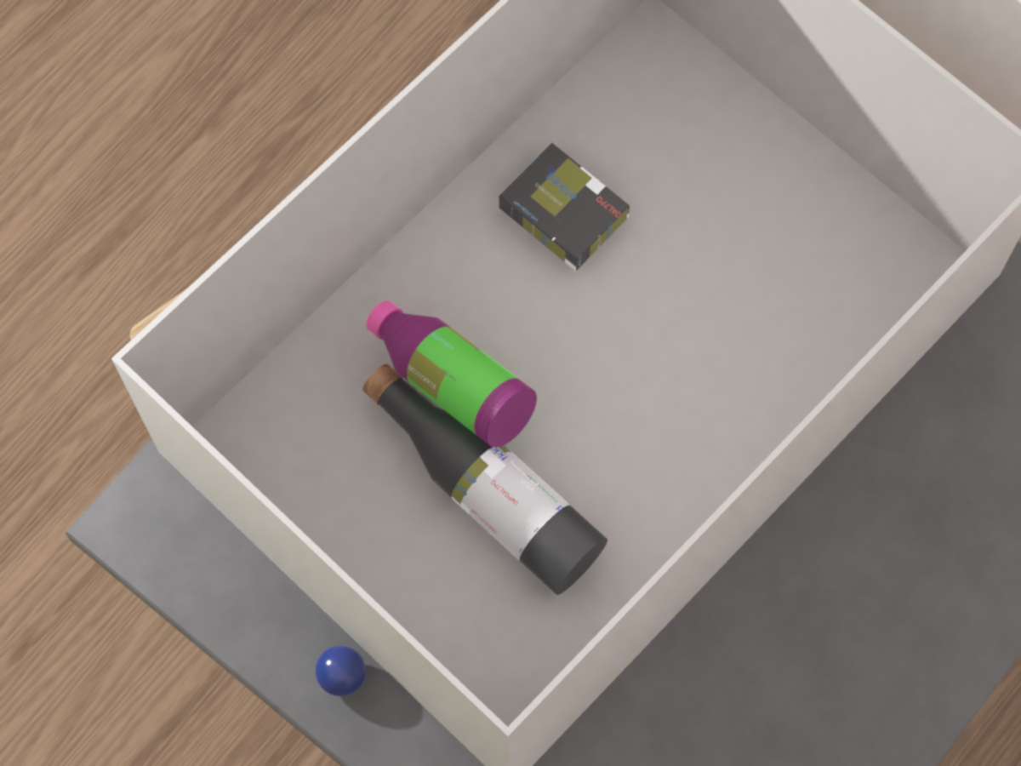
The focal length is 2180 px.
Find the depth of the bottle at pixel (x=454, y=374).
5.6 ft

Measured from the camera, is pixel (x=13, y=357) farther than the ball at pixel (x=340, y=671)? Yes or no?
Yes

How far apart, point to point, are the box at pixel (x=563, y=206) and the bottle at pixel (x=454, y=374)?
0.7 ft

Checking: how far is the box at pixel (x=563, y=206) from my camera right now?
6.0 ft

